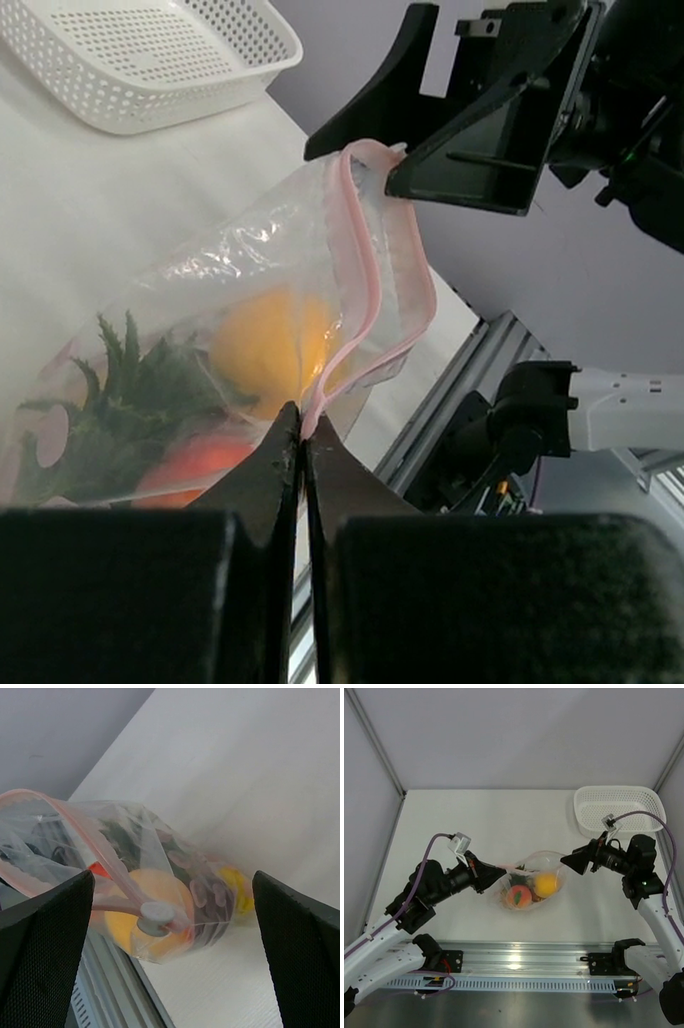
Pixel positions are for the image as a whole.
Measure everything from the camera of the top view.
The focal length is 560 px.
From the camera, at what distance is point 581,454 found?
2.471 ft

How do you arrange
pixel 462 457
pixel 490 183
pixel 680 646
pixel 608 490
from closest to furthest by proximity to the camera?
pixel 680 646, pixel 490 183, pixel 462 457, pixel 608 490

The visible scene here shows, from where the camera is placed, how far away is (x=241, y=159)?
0.659 meters

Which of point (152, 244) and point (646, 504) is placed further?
point (646, 504)

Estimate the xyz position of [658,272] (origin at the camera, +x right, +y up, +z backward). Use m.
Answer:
(0.396, 0.088, -0.725)

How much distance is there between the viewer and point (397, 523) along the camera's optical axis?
0.035 m

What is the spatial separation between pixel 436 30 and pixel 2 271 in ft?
1.909

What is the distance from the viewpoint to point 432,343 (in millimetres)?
697

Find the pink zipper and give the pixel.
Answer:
(371, 272)

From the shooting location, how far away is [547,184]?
2.398ft

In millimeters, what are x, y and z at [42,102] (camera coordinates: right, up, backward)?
(-292, 234, -521)

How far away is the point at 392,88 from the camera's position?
1.110 feet

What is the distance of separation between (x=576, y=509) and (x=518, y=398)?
0.261 m

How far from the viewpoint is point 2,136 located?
0.474 metres

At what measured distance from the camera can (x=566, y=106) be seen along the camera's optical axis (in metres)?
0.277

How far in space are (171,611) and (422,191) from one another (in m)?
0.270

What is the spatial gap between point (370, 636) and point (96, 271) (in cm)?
48.6

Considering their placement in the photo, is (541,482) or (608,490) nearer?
(541,482)
